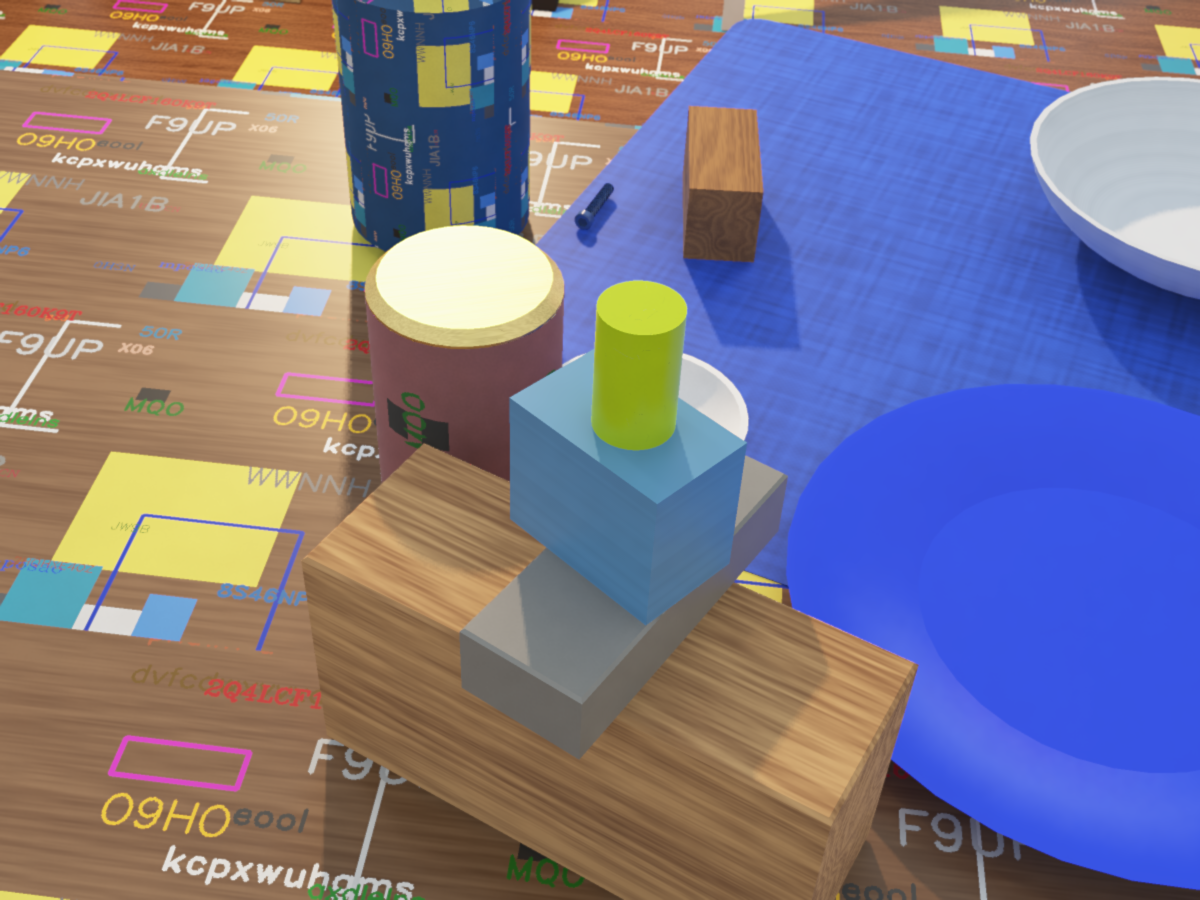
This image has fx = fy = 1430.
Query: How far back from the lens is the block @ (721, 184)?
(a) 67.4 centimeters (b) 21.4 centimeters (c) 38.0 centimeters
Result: a
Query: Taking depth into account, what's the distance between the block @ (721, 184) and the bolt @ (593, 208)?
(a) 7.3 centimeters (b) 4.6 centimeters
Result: a
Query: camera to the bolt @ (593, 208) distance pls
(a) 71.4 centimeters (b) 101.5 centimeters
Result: a
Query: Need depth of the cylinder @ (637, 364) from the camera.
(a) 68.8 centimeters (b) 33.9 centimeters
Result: b
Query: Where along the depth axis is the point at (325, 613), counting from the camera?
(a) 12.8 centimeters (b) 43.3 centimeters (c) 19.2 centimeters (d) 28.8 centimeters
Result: b
